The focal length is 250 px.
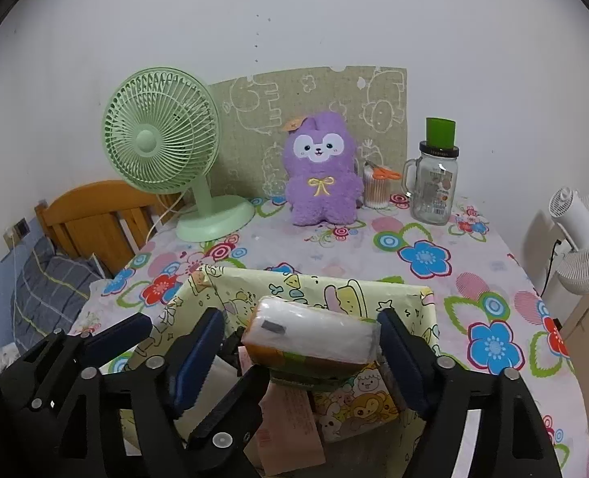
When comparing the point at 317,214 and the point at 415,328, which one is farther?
the point at 317,214

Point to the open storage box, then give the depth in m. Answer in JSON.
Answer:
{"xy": [422, 304], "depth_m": 0.152}

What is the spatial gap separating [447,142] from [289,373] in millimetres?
396

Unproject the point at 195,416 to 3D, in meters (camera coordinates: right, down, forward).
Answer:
(-0.065, 0.115, 0.123)

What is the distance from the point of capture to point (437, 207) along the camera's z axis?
1.225 feet

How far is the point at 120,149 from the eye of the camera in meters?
0.315

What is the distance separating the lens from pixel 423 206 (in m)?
0.389

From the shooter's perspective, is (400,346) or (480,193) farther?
(480,193)

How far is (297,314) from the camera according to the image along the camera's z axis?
0.099 meters

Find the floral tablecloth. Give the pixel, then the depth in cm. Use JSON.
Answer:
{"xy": [484, 293], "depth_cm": 24.9}

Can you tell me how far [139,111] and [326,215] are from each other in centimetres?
35.4

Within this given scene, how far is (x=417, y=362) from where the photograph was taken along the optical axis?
0.228 feet

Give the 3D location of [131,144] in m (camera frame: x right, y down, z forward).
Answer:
(-0.251, -0.147, 0.303)

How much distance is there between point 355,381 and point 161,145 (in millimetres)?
366

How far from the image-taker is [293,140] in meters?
0.436

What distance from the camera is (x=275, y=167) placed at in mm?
541

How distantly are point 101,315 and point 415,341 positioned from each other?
16.65 inches

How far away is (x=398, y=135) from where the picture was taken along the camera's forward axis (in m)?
0.456

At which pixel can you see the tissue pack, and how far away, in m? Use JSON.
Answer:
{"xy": [310, 339], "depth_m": 0.093}

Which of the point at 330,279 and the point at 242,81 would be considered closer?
the point at 330,279
